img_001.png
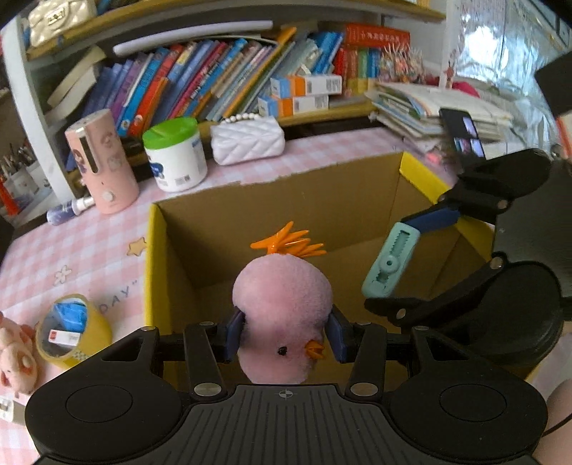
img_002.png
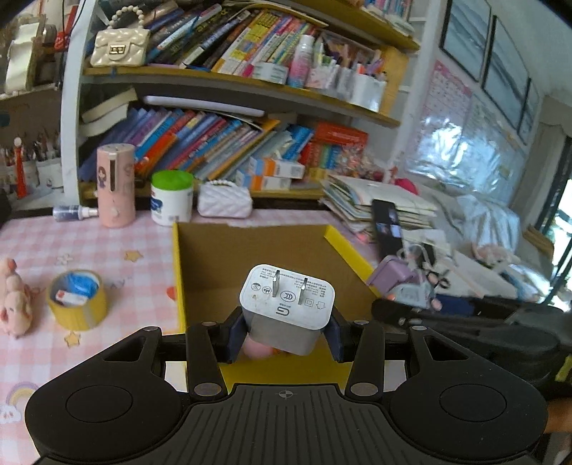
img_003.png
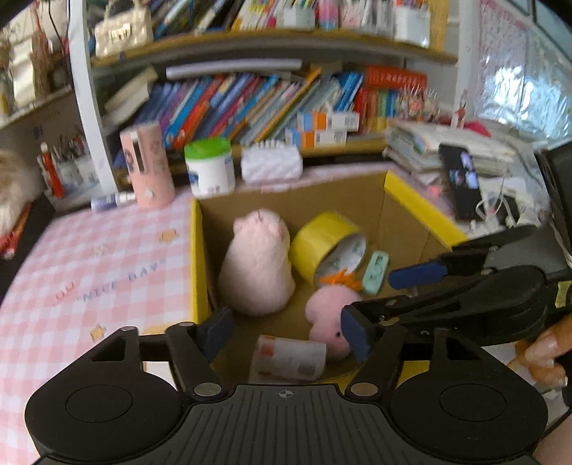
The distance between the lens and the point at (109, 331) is 0.263 meters.
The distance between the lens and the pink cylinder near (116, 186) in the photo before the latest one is 0.423 meters.
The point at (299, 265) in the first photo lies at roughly 0.135 meters from the camera.
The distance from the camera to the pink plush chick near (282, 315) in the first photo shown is 0.118 meters.
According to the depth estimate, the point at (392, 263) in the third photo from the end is 0.178 meters from the camera.
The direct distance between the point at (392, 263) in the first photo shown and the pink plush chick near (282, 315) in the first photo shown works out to 0.098 meters.
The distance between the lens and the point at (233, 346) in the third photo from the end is 0.109 meters.
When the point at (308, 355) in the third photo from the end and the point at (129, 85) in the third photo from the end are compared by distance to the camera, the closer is the point at (308, 355) in the third photo from the end.
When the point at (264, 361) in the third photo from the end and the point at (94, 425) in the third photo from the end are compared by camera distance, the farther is the point at (264, 361) in the third photo from the end.
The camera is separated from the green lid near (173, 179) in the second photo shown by 0.491 meters.
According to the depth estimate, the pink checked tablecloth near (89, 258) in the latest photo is 0.368 meters from the camera.
